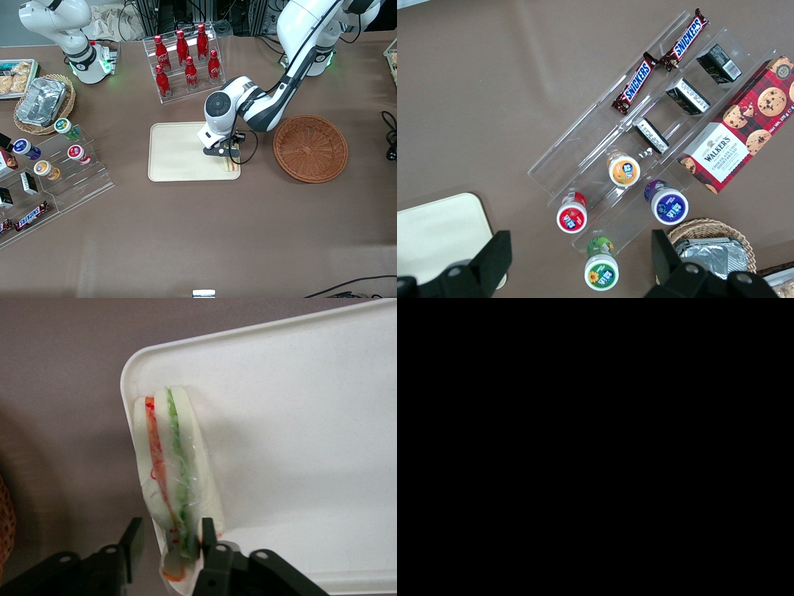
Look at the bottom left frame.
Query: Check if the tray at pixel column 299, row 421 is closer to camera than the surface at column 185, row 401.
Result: no
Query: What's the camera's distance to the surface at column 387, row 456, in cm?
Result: roughly 21.5 cm
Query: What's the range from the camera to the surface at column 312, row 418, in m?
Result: roughly 0.213 m
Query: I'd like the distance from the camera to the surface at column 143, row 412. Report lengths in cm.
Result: roughly 17.1 cm
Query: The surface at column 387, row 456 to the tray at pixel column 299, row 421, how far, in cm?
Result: roughly 8.6 cm
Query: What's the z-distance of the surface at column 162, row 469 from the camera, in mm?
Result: roughly 164 mm
